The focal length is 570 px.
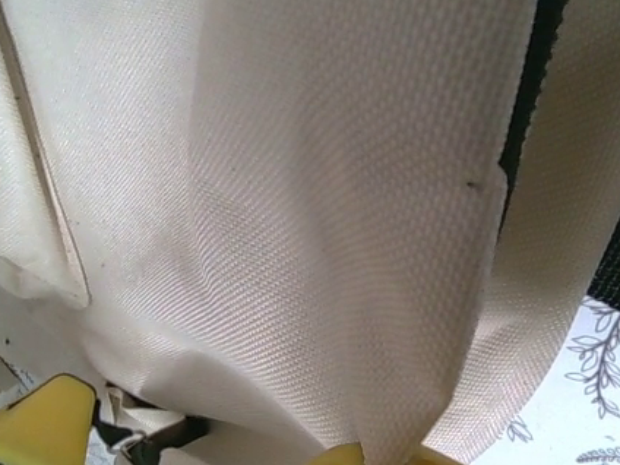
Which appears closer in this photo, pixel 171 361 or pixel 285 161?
pixel 285 161

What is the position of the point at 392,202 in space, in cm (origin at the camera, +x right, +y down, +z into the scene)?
(1.1, -0.4, 7.8)

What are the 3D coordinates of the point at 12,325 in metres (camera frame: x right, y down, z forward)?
(-0.148, 0.047, 0.300)

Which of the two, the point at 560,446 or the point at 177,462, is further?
the point at 177,462

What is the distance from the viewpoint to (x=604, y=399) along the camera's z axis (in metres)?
0.125

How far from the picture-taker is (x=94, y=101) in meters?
0.160

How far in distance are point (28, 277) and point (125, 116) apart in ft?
0.393

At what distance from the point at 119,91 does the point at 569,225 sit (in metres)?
0.114

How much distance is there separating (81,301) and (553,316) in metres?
0.191

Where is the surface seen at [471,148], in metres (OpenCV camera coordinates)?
(0.020, -0.010, 0.068)

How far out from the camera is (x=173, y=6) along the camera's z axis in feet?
0.414

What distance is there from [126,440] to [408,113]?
0.685 feet

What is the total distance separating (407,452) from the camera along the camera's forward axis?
3.11 inches

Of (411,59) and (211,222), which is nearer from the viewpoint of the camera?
(411,59)

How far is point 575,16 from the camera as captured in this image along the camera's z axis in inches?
3.17

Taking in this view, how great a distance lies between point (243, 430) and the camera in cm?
19.7

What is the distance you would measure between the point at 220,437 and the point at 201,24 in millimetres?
144

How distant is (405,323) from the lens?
0.076 m

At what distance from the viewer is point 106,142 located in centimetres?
16.7

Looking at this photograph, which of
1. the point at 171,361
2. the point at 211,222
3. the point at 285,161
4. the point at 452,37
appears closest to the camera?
the point at 452,37

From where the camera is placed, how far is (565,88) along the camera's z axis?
85 millimetres

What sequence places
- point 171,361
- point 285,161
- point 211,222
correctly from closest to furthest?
point 285,161 → point 211,222 → point 171,361

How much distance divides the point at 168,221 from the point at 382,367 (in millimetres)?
100
